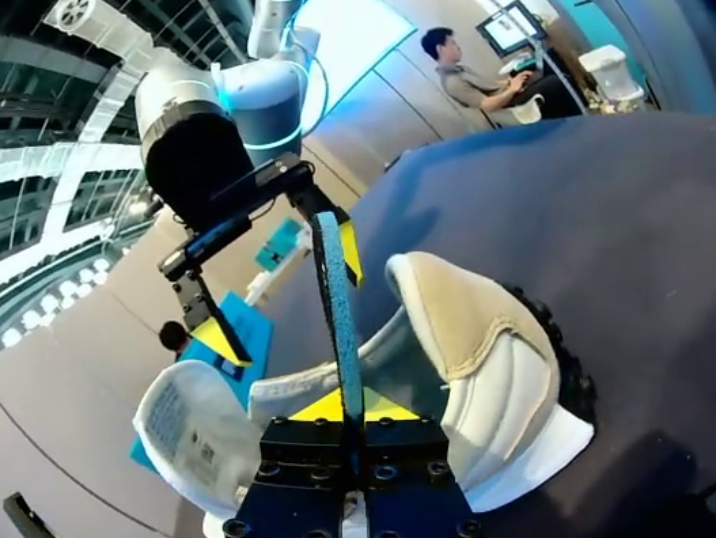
1. What distance separates the point at x=207, y=94 from the camera?
around 22.2 centimeters
2. I want to know how far the point at x=550, y=84 is from the point at x=116, y=375.
around 346.5 centimeters
3. How far away does the point at x=550, y=84 sit from the point where this was shot?
around 115.5 centimeters
